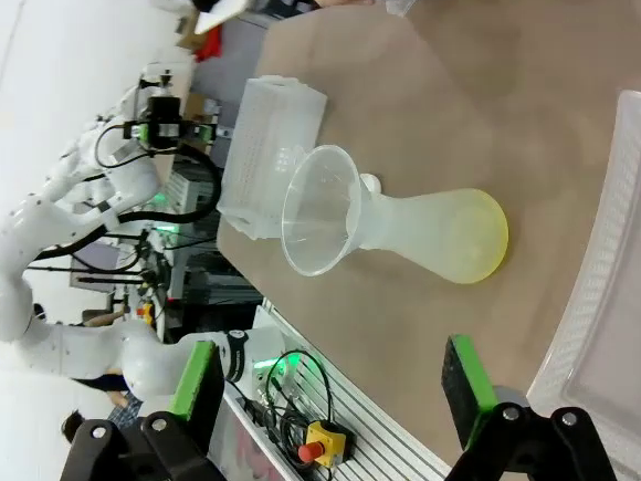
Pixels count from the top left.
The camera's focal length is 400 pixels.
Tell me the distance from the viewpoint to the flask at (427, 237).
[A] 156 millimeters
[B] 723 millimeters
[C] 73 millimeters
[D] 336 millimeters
D
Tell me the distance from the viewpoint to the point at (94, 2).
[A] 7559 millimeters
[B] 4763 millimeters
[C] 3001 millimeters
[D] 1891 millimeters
C
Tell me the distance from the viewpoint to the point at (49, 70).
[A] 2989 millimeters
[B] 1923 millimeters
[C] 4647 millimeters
A
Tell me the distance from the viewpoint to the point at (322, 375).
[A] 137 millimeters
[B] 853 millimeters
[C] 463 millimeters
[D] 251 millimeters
B
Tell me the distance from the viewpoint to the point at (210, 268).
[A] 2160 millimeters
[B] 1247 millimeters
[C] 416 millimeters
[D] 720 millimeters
A
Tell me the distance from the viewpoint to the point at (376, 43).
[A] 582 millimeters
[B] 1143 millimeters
A
